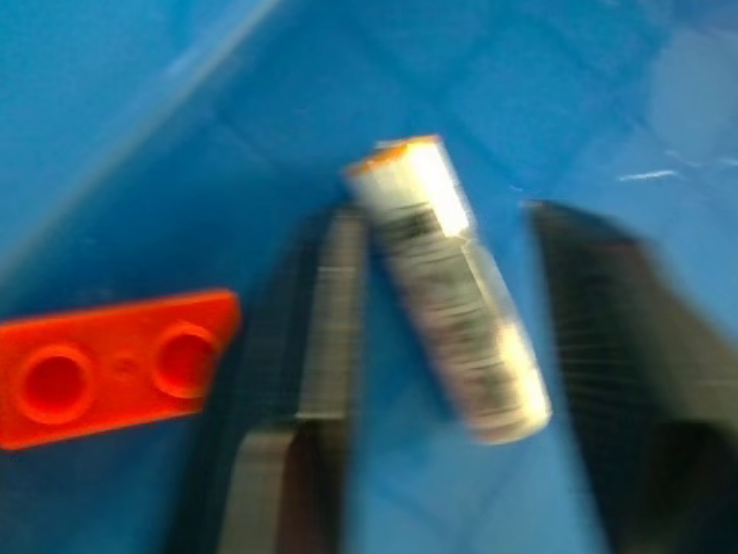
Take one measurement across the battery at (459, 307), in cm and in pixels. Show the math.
Real span ≈ 5.3 cm
Endpoints: (387, 144), (518, 438)
Span in pixels = √((518 - 387)² + (438 - 144)²) = 322 px
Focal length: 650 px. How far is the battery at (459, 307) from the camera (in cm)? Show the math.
Depth = focal length × real span / span in pixels = 650 × 5.3 / 322 = 10.7 cm
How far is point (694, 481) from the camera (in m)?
0.062
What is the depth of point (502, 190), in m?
0.122
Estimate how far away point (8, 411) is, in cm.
8.4
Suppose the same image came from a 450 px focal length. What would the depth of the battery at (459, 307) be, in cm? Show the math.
Depth = focal length × real span / span in pixels = 450 × 5.3 / 322 = 7.4 cm
